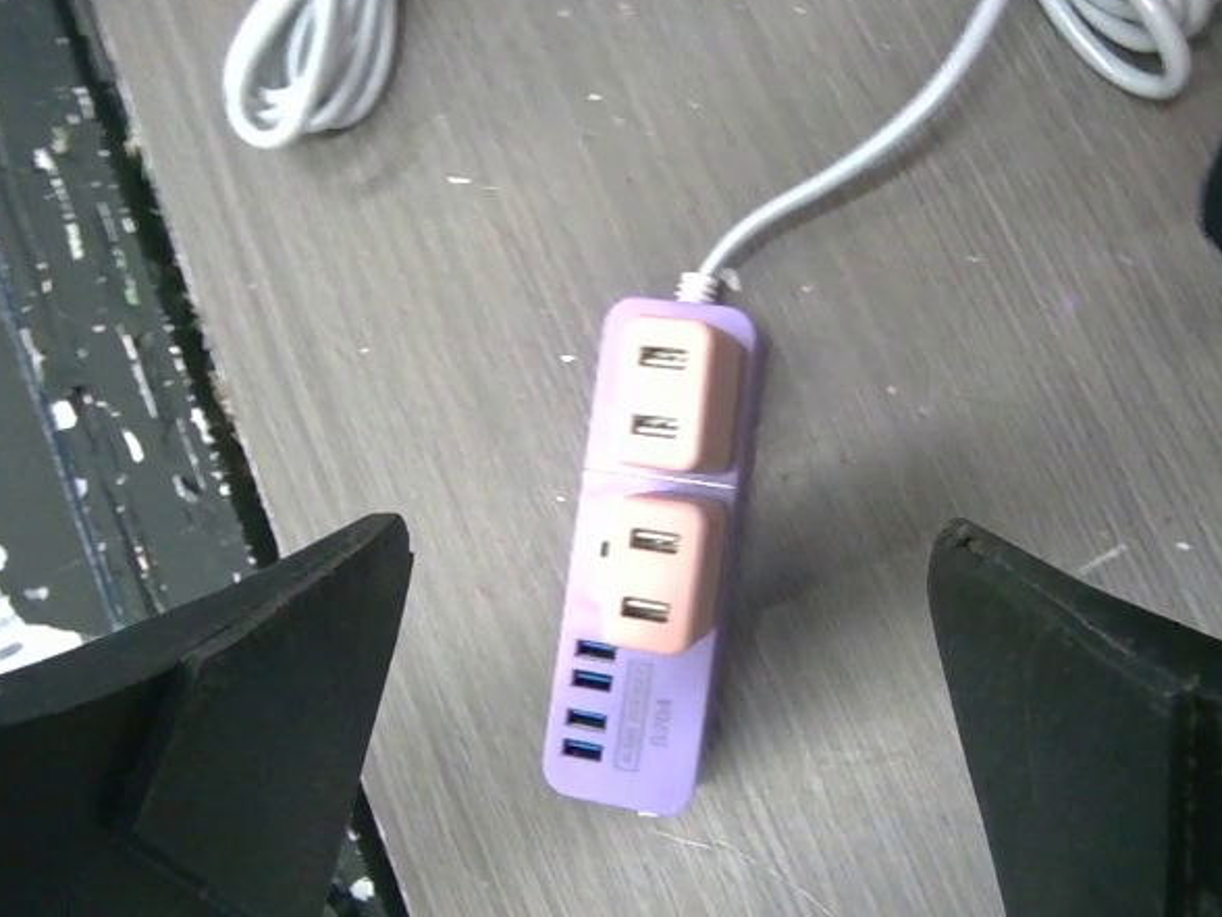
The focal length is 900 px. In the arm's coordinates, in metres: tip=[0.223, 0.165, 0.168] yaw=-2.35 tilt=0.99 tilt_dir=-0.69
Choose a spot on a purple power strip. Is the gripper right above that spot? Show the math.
Purple power strip: at (649, 710)
Spot straight below the gripper: (705, 534)
Gap right in the image ≈ -0.022 m
Gap up in the image ≈ -0.054 m
Image right, in the arm's axes = (cos(yaw), sin(yaw)) = (cos(-2.35), sin(-2.35)) = (-0.703, -0.711)
Image up, in the arm's axes = (-sin(yaw), cos(yaw)) = (0.711, -0.703)
Move = gap right × image right + gap up × image up = -0.022 × (-0.703, -0.711) + (-0.054) × (0.711, -0.703) = (-0.023, 0.054) m
Goal = tip + move = (0.223, 0.165) + (-0.023, 0.054) = (0.200, 0.219) m
Length of the move = √((-0.023)² + 0.054²) = 0.059 m
Lined up (within 0.02 m)? 0.059 ≥ 0.02, so no
